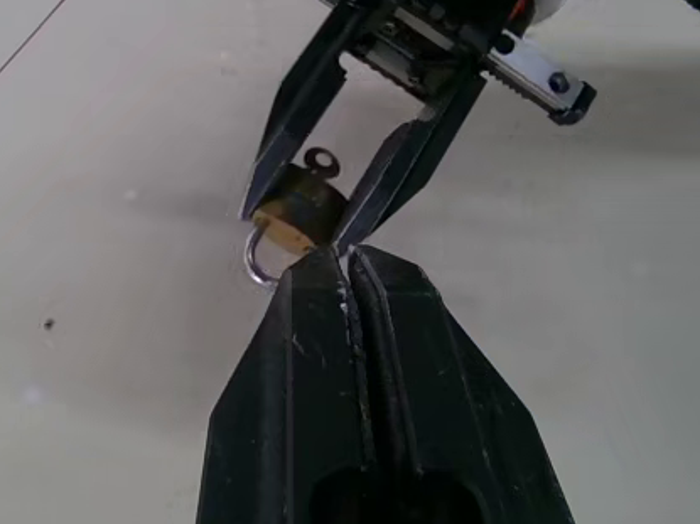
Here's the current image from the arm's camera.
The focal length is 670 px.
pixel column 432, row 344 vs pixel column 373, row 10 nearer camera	pixel column 432, row 344
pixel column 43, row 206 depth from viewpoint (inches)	9.8
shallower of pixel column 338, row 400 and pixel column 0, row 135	pixel column 338, row 400
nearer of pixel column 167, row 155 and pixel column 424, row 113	pixel column 424, row 113
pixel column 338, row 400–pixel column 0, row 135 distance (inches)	10.4
